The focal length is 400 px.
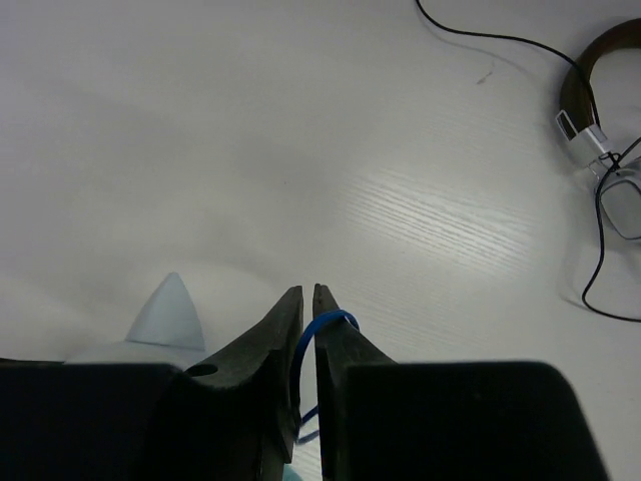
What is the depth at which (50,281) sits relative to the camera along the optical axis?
0.351 m

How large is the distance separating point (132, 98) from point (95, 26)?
8.1 centimetres

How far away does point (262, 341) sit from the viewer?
0.091m

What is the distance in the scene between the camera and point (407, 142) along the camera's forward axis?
1.169 ft

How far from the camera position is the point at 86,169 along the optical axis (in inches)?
14.10

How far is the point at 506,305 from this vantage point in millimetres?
343

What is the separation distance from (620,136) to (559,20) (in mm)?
121

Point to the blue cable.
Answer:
(321, 320)

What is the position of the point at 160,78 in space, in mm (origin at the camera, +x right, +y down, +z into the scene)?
(-150, -153, 364)

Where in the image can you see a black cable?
(501, 37)

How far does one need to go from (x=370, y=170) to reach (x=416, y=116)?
0.066 m

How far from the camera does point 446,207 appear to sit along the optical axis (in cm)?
35.1

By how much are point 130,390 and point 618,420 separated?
0.427m

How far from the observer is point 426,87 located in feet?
1.182

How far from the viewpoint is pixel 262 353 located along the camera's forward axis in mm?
84

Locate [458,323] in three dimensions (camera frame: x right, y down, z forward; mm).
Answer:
(118, 69, 343)
